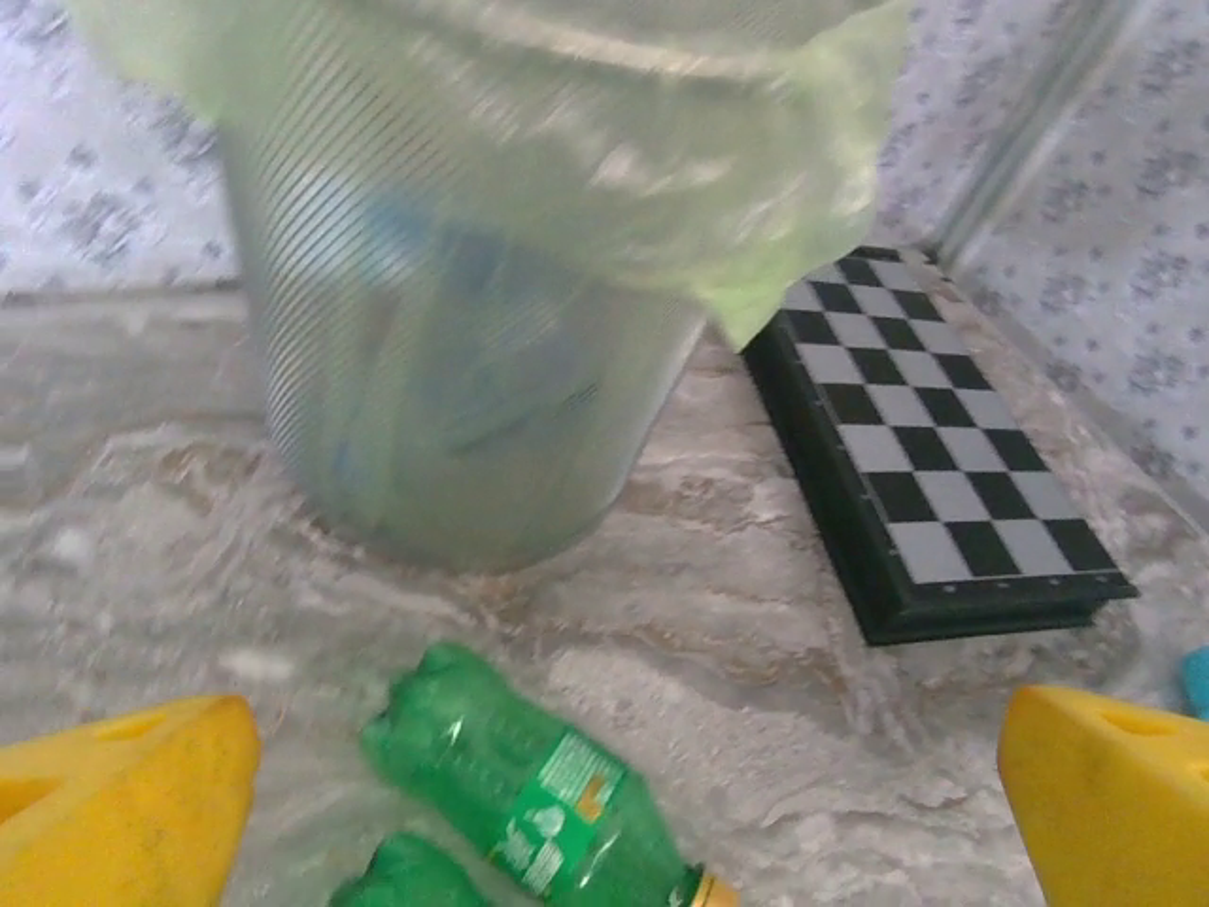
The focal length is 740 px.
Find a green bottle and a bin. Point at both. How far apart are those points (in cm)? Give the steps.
Green bottle: pixel (531, 796), depth ≈ 27.5 cm
Bin: pixel (475, 284), depth ≈ 23.5 cm
Gap across the image ≈ 18.2 cm
Depth gap = 27.5 - 23.5 = 4.0 cm
Distance = √(gap across the image² + depth gap²) = √(18.2² + 4.0²) = 18.6 cm
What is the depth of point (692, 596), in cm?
42.2
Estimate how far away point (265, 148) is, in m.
0.224
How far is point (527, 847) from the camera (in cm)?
27.1
